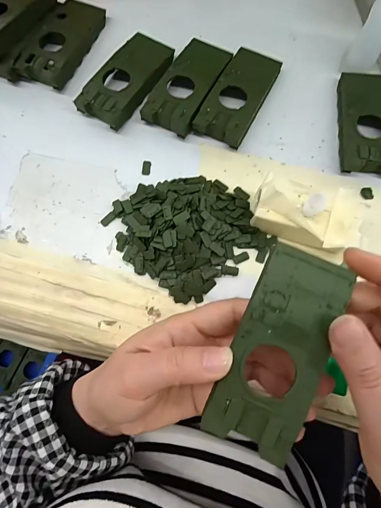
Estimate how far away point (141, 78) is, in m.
0.29
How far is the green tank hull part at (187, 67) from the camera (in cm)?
29.4
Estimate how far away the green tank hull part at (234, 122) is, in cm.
29.1
